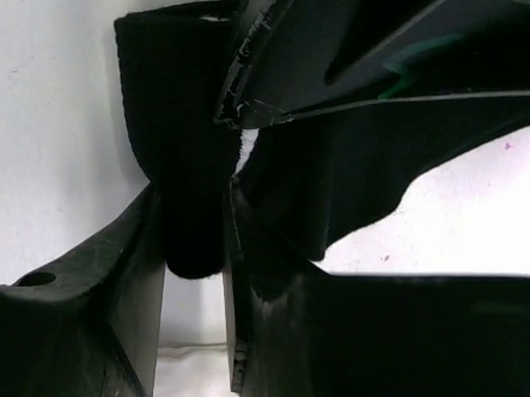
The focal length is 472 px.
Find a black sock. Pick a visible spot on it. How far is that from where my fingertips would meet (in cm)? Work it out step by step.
Where the fingertips would meet: pixel (194, 190), depth ≈ 14.9 cm
Black sock: pixel (179, 147), depth ≈ 13.2 cm
Ahead = object depth - fingertip depth = 13.2 - 14.9 = -1.7 cm
Right of the fingertips ≈ -0.4 cm
Down from the fingertips ≈ -1.4 cm
Distance = √(ahead² + right² + down²) = √((-1.7)² + (-0.4)² + (-1.4)²) = 2.2 cm
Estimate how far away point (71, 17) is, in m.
0.13
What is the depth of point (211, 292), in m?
0.18
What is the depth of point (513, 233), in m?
0.21
